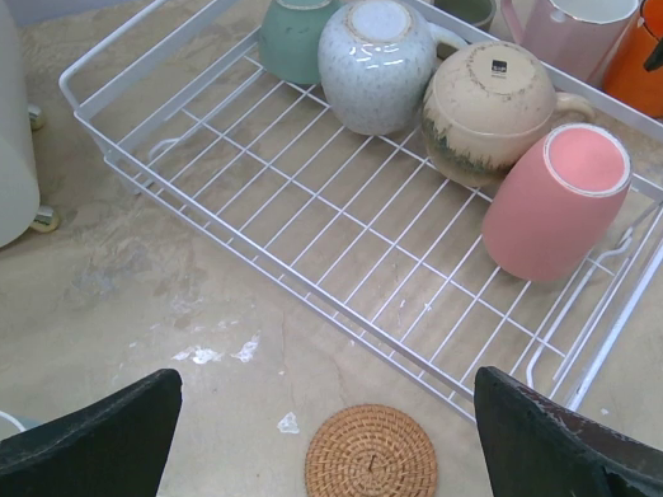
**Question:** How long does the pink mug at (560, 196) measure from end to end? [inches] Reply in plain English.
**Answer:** From one end to the other, the pink mug at (560, 196) is roughly 4.8 in.

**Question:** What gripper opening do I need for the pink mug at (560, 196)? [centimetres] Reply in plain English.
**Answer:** In reality, the pink mug at (560, 196) is 7.7 cm wide.

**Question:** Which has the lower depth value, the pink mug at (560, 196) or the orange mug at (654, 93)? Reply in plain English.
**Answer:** Looking at the pink mug at (560, 196) and the orange mug at (654, 93), the camera sits closer to the pink mug.

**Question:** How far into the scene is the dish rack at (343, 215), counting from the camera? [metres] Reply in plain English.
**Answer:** The camera sees the dish rack at (343, 215) at a depth of 0.459 m.

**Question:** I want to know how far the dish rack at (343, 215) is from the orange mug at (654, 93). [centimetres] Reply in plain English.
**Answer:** A straight line from the dish rack at (343, 215) to the orange mug at (654, 93) would be 33.0 cm long.

